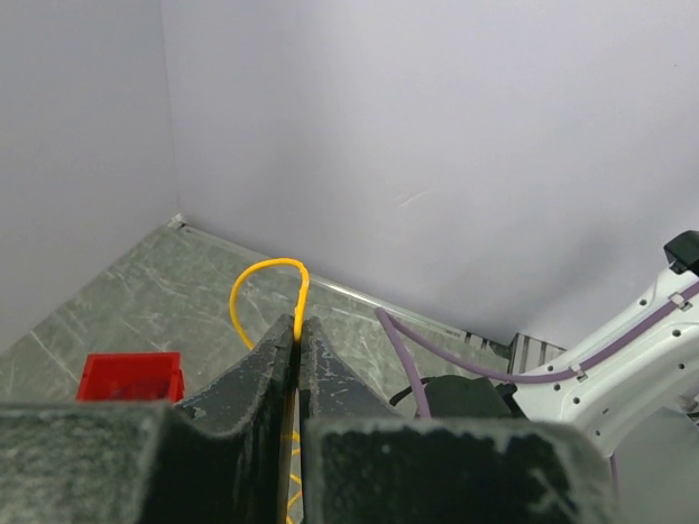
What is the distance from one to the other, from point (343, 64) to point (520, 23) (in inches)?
9.43

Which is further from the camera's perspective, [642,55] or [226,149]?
[226,149]

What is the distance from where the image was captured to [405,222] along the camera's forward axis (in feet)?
2.70

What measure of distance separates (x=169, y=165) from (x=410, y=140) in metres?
0.47

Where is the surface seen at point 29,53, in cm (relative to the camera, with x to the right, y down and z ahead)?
(-39.6, -25.9, 57.3)

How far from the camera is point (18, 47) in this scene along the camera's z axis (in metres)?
0.56

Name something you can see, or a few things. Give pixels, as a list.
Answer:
- yellow cable [270,263]

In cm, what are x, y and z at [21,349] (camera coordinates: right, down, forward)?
(-49.3, 13.2, 69.4)

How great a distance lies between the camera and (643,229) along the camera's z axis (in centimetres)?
69.4

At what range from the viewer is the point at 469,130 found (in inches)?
27.51

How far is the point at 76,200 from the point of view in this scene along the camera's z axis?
728mm

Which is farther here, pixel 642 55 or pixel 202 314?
pixel 202 314

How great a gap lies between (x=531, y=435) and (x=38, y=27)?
736 mm

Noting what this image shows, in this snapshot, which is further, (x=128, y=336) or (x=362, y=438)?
(x=128, y=336)

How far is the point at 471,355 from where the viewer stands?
0.83 meters

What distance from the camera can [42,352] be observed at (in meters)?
0.69

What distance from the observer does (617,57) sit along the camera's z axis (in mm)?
588

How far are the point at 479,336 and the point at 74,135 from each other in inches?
29.43
